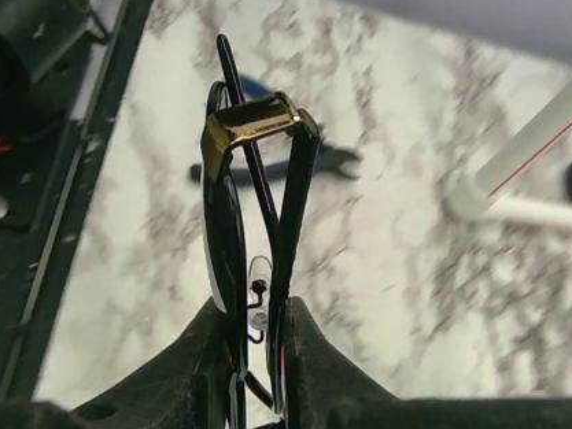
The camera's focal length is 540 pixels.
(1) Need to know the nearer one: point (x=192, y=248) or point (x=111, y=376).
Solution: Point (x=111, y=376)
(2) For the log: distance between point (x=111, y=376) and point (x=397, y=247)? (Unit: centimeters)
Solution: 25.3 centimetres
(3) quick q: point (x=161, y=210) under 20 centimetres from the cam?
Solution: No
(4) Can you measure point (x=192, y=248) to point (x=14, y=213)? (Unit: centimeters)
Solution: 13.4 centimetres
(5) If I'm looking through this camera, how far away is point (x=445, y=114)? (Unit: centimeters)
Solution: 56.0 centimetres
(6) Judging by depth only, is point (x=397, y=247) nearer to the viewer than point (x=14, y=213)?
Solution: No
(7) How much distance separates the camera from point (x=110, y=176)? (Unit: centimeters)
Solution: 43.5 centimetres
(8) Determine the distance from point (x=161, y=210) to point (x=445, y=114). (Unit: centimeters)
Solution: 31.0 centimetres
